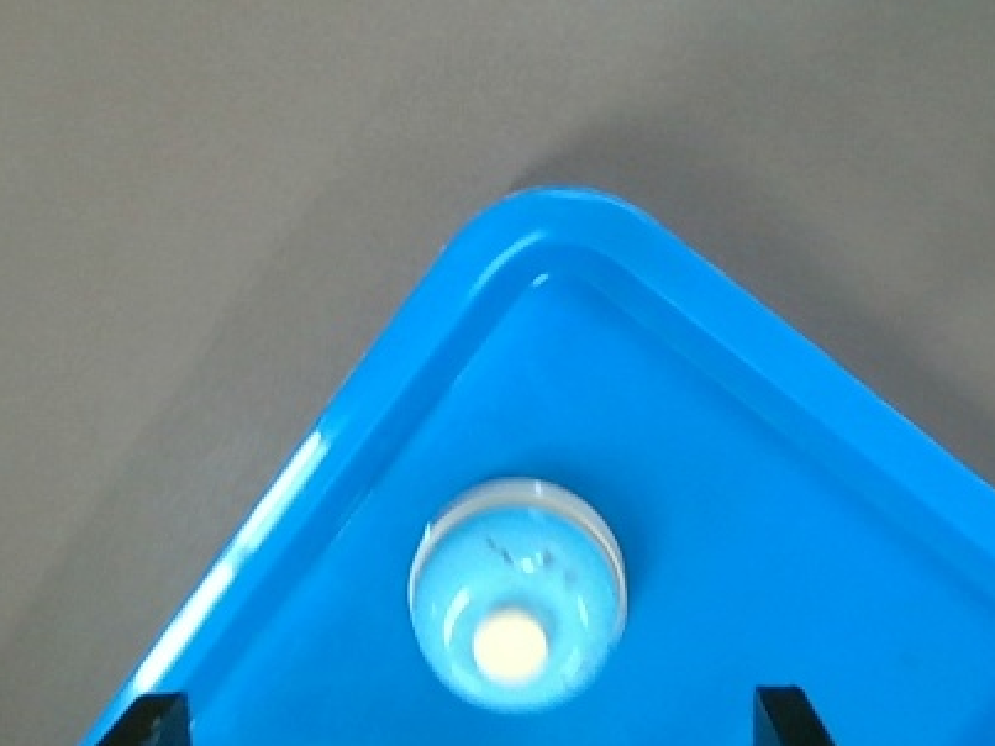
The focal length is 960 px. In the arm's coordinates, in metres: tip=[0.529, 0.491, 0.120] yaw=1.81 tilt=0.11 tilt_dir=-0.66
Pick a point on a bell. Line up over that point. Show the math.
Bell: at (522, 599)
Spot straight below the gripper: (521, 512)
Error right in the picture ≈ 0.001 m
Error up in the picture ≈ -0.018 m
Picture right, in the arm's axes = (cos(yaw), sin(yaw)) = (cos(1.81), sin(1.81)) = (-0.237, 0.972)
Picture up, in the arm's axes = (-sin(yaw), cos(yaw)) = (-0.972, -0.237)
Move = error right × picture right + error up × picture up = 0.001 × (-0.237, 0.972) + (-0.018) × (-0.972, -0.237) = (0.017, 0.005) m
New position = tip + move = (0.529, 0.491) + (0.017, 0.005) = (0.546, 0.496) m
Distance to move = √(0.017² + 0.005²) = 0.018 m
Lined up to begin with (within 0.02 m)? 0.018 < 0.02, so yes
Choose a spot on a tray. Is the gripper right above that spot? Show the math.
Tray: at (850, 406)
Spot straight below the gripper: (521, 512)
Error right in the picture ≈ 0.087 m
Error up in the picture ≈ 0.030 m
Picture right, in the arm's axes = (cos(yaw), sin(yaw)) = (cos(1.81), sin(1.81)) = (-0.237, 0.972)
Picture up, in the arm's axes = (-sin(yaw), cos(yaw)) = (-0.972, -0.237)
Move = error right × picture right + error up × picture up = 0.087 × (-0.237, 0.972) + 0.030 × (-0.972, -0.237) = (-0.050, 0.077) m
New position = tip + move = (0.529, 0.491) + (-0.050, 0.077) = (0.479, 0.568) m
Distance to move = √((-0.050)² + 0.077²) = 0.092 m
Lined up (within 0.02 m)? 0.092 ≥ 0.02, so no
